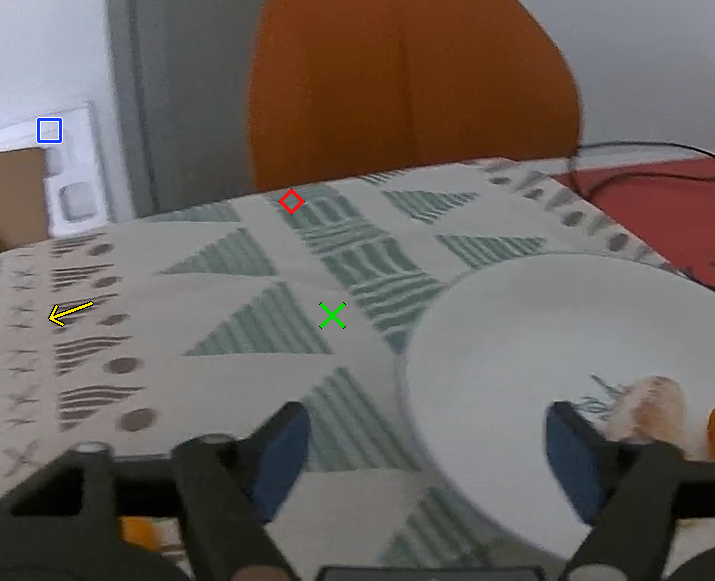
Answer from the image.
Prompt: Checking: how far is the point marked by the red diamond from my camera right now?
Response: approx. 17.9 inches

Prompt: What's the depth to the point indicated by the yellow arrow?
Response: approx. 12.9 inches

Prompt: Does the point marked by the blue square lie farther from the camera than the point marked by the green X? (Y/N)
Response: Y

